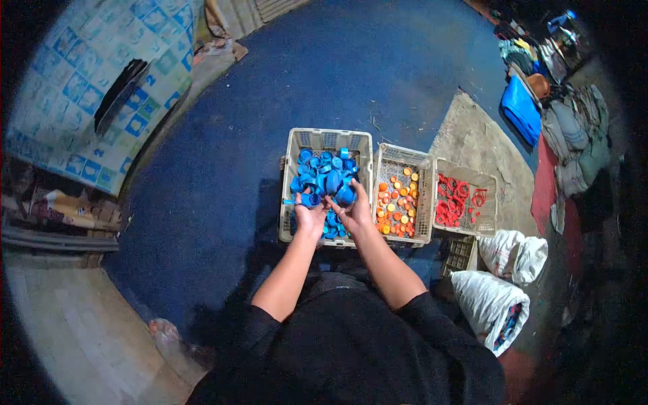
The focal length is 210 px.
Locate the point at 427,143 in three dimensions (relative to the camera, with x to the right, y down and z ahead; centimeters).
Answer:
(91.2, -49.9, 149.2)

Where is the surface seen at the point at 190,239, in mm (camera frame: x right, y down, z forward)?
(-996, 283, 1396)

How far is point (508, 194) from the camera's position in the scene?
1.348 metres

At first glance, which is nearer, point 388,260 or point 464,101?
point 388,260

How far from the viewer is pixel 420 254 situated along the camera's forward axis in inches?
55.25

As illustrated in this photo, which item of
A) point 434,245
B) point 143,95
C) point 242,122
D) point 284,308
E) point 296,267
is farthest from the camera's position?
point 242,122

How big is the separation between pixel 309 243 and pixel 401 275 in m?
0.229

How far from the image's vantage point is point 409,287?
0.393 metres

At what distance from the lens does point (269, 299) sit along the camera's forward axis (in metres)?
0.413

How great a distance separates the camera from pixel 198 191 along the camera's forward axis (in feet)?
4.764

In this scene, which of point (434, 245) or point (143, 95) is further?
point (434, 245)

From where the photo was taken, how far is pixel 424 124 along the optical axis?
1.483 meters

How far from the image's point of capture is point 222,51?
4.362 ft

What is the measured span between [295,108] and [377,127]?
25.90 inches

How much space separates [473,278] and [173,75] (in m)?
2.390

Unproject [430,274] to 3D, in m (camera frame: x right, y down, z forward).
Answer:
(0.857, 0.532, 1.332)

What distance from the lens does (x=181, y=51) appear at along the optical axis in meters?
0.896

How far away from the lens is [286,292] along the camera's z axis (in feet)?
1.400

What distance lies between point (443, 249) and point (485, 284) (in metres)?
0.537

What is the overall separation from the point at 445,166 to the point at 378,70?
108.3 centimetres

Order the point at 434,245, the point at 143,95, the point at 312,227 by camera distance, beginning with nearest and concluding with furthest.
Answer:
the point at 312,227
the point at 143,95
the point at 434,245

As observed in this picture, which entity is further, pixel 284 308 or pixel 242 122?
pixel 242 122

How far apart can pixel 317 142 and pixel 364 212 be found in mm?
527
